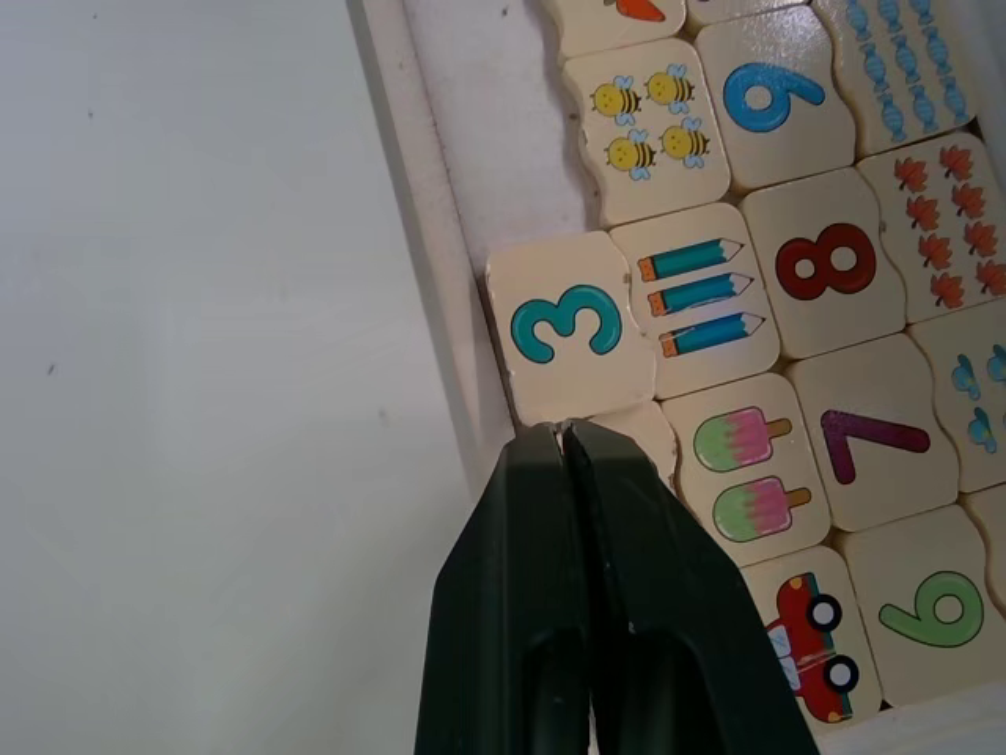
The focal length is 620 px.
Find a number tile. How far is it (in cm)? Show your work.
Location: (577, 357)
Edge pixels: (552, 240), (591, 413)
Size in the image = √((591 - 552)² + (413 - 240)²) = 177 px
Actual size ≈ 3.5 cm
Distance = focal length · actual size / size in the image = 620 · 3.5 / 177 = 12.3 cm
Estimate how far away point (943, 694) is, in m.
0.12
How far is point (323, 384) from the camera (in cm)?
12.4
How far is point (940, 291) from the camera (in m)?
0.12
